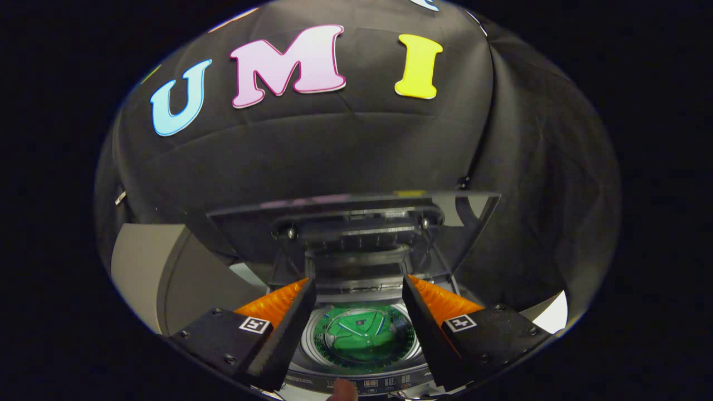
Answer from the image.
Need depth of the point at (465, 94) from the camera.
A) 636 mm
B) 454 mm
B
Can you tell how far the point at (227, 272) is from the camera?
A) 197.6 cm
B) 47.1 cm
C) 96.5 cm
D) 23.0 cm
D
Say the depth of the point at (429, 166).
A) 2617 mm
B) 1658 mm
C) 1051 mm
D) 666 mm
D
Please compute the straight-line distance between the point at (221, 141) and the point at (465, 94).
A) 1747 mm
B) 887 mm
B
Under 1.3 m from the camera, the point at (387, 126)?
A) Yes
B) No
A
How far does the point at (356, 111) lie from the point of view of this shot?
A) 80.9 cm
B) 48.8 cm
B
